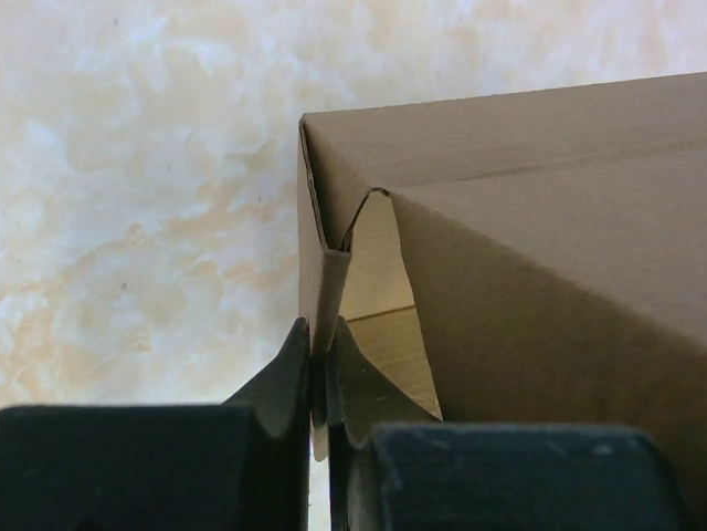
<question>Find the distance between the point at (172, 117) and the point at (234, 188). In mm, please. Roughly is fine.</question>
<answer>44 mm</answer>
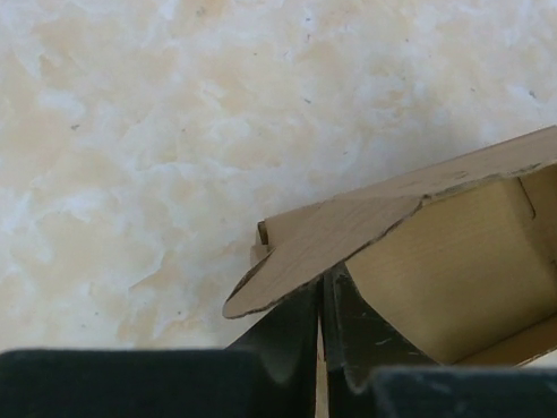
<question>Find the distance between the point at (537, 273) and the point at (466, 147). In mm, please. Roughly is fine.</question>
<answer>90 mm</answer>
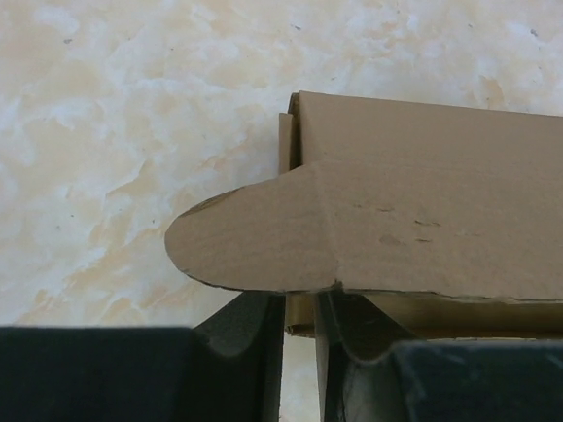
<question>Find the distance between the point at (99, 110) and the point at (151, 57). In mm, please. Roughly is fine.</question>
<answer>41 mm</answer>
